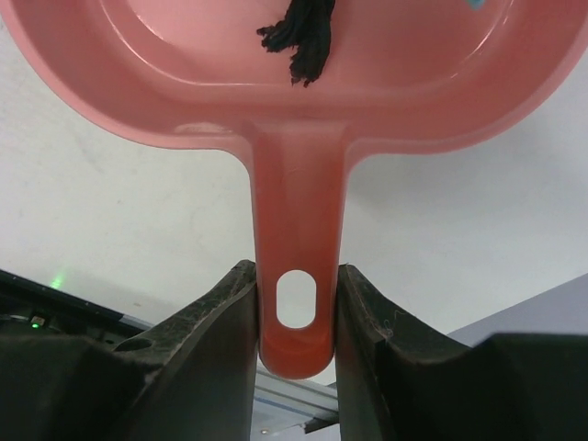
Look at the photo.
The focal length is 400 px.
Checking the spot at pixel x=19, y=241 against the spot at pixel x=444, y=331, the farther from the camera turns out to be the spot at pixel x=444, y=331.
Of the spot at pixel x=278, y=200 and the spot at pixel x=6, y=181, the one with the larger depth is the spot at pixel x=6, y=181.
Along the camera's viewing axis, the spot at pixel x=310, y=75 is eleven centimetres out.
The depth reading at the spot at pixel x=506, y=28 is eleven centimetres.
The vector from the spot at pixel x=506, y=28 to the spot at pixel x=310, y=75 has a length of six centimetres.
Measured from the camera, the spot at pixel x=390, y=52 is eleven centimetres away.
